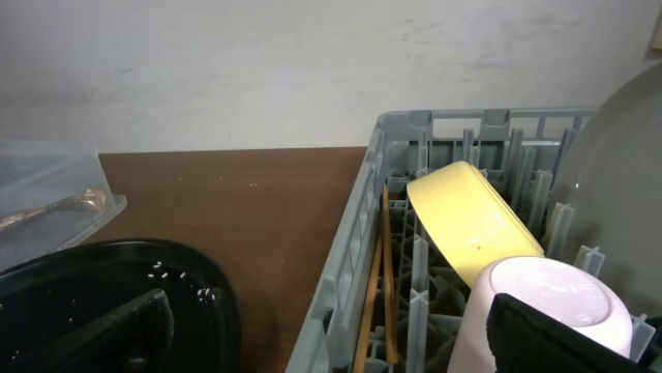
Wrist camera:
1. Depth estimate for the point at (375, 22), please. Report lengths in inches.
21.0 in.
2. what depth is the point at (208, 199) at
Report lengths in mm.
The depth is 524 mm.
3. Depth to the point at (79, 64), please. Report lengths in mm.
Roughly 660 mm.
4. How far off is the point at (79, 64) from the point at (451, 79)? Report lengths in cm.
I get 71.0 cm.
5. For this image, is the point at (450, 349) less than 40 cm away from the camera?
Yes.
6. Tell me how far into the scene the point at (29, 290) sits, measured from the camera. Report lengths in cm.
Its depth is about 37.2 cm.
